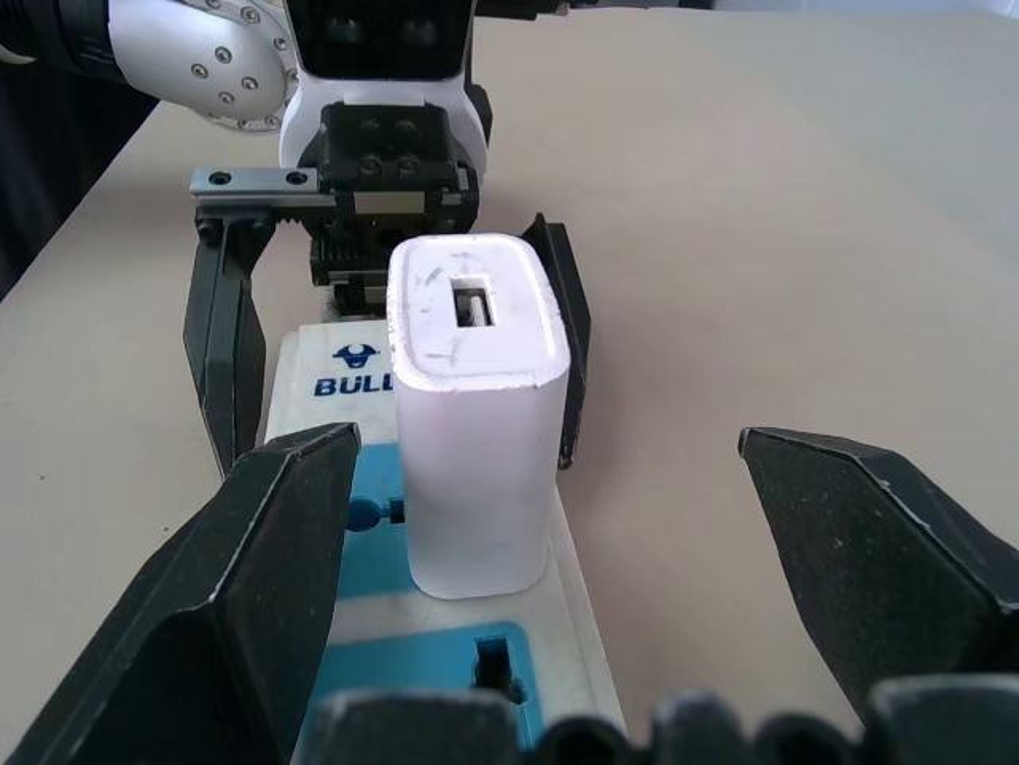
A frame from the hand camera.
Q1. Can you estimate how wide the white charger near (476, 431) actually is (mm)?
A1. The white charger near (476, 431): about 24 millimetres.

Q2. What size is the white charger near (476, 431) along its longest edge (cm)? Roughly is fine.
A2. Around 6 centimetres long.

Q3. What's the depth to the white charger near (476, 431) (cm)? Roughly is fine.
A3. Somewhere near 9 centimetres.

